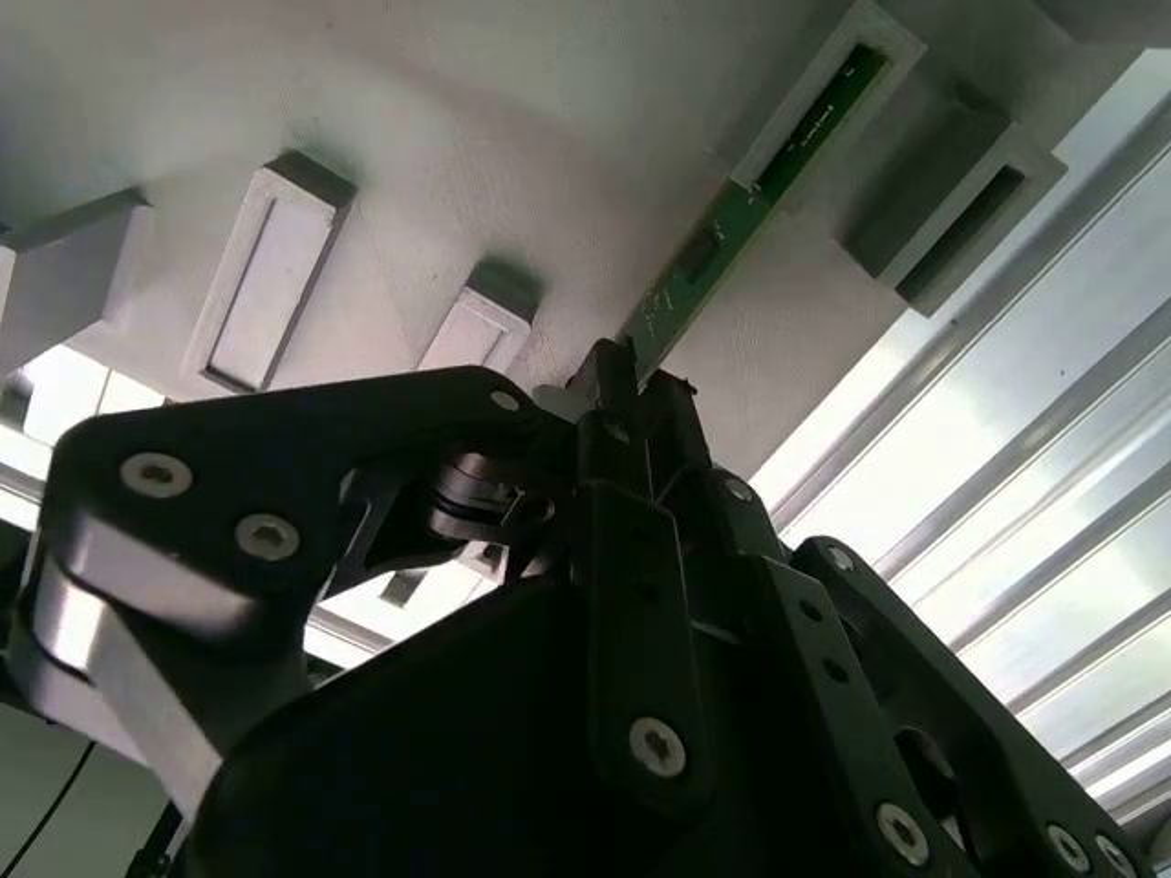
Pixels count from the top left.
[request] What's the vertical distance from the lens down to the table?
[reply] 16.1 centimetres.
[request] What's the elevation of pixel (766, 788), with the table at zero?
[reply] 11.8 centimetres.
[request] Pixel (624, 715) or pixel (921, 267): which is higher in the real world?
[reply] Pixel (624, 715).
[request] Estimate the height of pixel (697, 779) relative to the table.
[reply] 12.3 centimetres.
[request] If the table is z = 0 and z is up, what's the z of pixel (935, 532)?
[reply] 0.0 centimetres.
